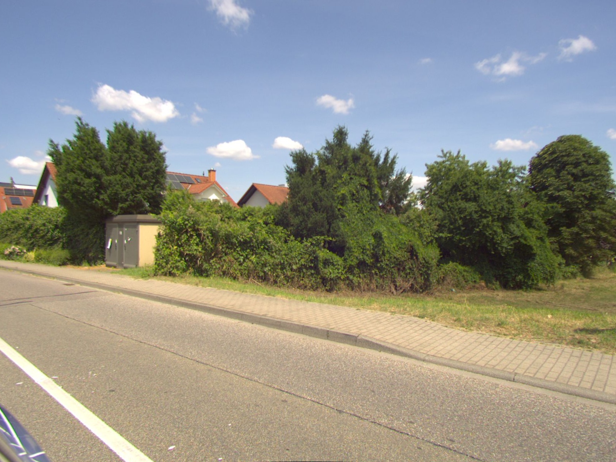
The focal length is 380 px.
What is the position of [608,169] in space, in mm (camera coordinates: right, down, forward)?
(25208, -5040, 32046)

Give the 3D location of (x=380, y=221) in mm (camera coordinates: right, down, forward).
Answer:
(3544, -449, 18750)

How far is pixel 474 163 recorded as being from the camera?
31310 mm

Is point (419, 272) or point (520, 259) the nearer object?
point (419, 272)

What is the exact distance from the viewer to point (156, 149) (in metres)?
17.8

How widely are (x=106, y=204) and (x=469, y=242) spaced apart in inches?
775

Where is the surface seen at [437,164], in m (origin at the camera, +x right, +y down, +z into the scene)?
(10.04, -5.01, 29.54)

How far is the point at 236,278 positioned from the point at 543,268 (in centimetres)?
1948

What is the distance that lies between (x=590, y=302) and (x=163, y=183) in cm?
2284

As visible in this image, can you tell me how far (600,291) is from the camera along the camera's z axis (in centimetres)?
2416

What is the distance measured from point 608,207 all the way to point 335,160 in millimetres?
25799

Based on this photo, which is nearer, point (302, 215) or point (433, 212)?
point (302, 215)

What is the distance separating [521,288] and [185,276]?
21.3 m

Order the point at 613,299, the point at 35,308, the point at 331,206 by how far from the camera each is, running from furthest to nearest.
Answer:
the point at 613,299
the point at 331,206
the point at 35,308

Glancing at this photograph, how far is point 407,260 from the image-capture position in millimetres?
19048

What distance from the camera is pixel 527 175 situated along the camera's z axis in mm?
29343

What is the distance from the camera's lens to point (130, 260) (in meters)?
15.7

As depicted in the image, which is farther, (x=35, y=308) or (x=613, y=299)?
(x=613, y=299)

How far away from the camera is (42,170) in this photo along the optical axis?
35698 millimetres

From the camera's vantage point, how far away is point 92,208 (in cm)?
1667

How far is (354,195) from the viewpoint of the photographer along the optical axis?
18.7 m

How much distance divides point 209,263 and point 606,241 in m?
41.4

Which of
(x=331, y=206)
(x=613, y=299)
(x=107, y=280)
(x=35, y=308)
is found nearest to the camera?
(x=35, y=308)
